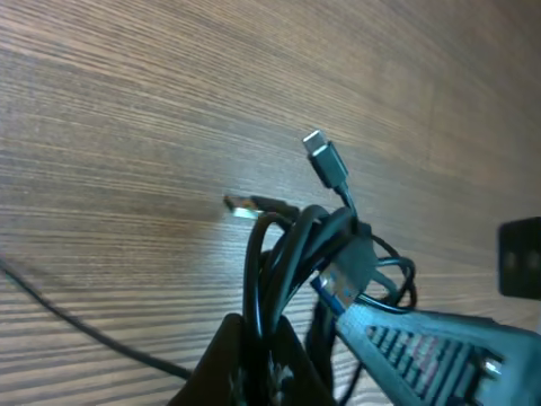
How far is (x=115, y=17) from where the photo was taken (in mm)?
212

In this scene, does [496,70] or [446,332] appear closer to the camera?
[446,332]

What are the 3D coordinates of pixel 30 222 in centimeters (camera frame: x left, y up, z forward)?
(12.7, -1.0, 18.8)

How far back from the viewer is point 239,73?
0.868 feet

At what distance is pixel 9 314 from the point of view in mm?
183

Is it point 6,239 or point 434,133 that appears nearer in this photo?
point 6,239

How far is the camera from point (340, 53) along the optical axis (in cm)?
32.9

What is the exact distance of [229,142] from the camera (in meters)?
0.260

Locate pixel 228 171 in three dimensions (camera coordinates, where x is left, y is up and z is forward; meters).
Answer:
(0.030, 0.022, 0.260)

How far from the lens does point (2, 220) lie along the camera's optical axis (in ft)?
0.591

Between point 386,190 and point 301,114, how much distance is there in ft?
0.426

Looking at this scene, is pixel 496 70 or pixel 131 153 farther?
pixel 496 70

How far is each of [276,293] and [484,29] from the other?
1.818 ft

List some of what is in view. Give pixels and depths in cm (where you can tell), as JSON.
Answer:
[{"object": "flat plug", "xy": [249, 205], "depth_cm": 27.2}, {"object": "loose strand", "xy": [34, 296]}]

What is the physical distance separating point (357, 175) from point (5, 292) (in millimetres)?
282

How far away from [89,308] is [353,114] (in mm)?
266

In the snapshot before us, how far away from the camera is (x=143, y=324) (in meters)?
0.225

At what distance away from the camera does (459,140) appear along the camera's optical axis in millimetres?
461
